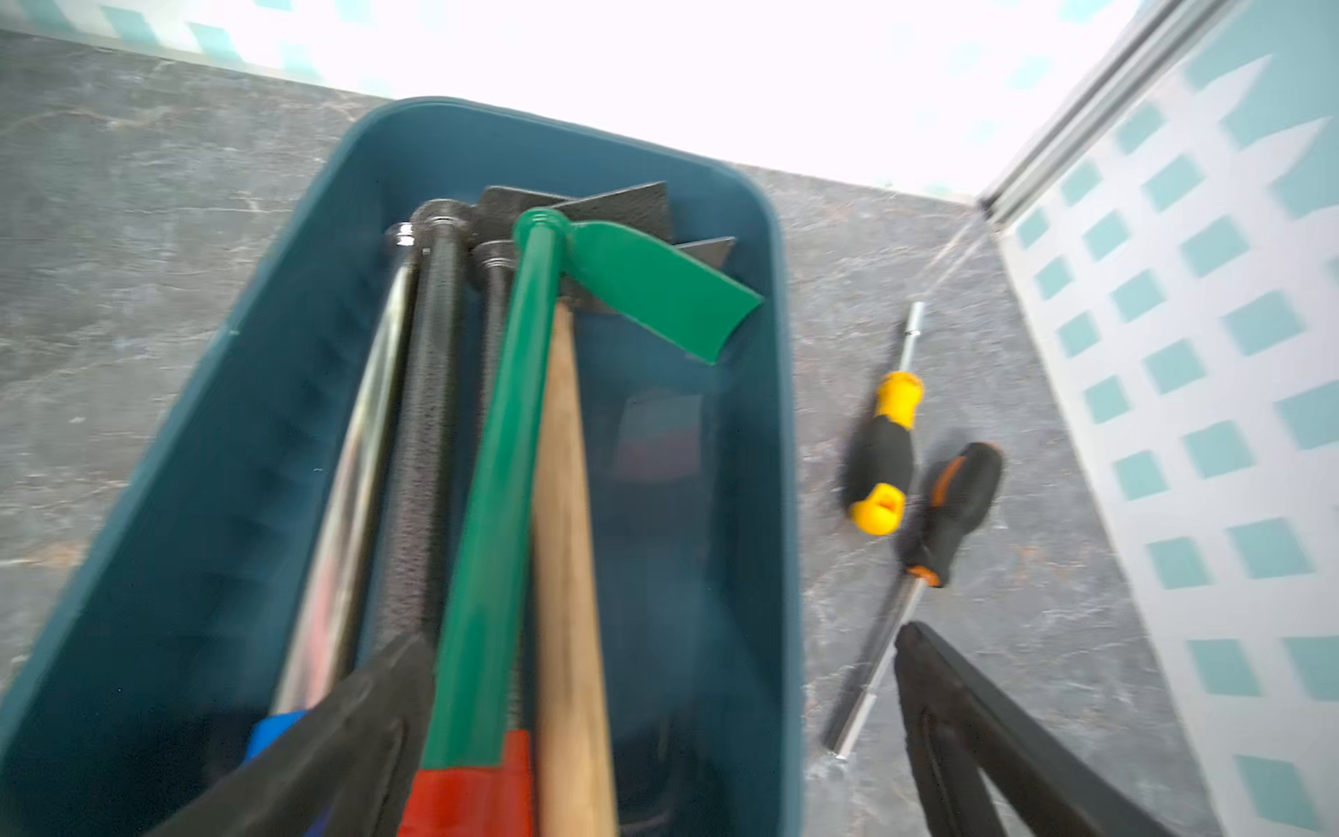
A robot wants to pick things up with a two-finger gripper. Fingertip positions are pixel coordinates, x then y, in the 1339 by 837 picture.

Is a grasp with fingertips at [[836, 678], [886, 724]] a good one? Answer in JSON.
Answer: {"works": true}

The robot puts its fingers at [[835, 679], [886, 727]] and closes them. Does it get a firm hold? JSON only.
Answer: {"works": true}

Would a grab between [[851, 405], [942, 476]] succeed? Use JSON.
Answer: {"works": false, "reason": "finger_hits_object"}

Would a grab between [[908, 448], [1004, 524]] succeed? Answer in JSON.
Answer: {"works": true}

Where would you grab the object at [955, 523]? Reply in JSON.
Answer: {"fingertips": [[903, 504], [975, 555]]}

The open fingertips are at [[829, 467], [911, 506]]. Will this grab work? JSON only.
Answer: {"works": true}

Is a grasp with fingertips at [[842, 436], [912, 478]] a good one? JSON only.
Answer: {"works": true}

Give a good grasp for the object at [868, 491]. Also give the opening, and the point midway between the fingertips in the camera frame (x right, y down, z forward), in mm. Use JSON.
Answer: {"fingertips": [[818, 458], [926, 443]], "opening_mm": 83, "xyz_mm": [141, 26, 308]}

